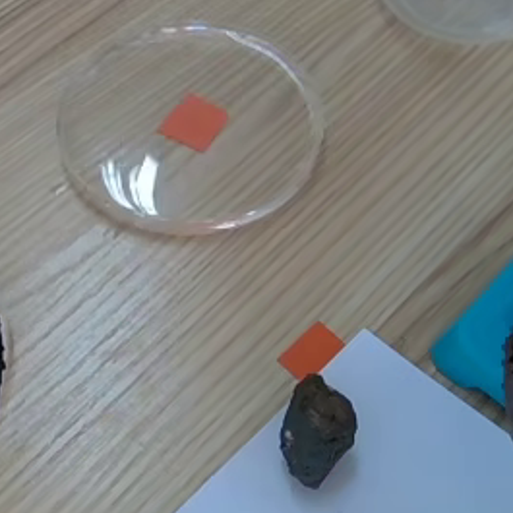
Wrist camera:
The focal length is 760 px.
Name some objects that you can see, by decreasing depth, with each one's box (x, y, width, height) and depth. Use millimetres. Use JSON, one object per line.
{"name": "clear petri dish", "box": [58, 23, 267, 211], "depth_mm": 265}
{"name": "dark brown rock", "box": [281, 374, 75, 114], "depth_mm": 192}

